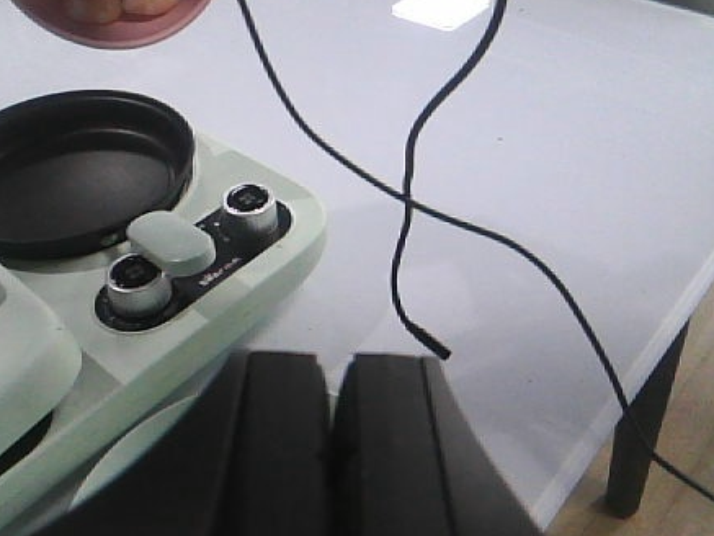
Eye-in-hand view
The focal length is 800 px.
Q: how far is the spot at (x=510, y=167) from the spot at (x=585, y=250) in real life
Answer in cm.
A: 10.3 centimetres
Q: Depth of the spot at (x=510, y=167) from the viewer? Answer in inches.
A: 24.7 inches
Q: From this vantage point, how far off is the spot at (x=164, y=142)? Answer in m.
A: 0.558 metres
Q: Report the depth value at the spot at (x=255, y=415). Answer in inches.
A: 3.9 inches
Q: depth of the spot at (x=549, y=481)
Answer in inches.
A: 17.0 inches
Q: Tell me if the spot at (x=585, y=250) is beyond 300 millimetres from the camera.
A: Yes
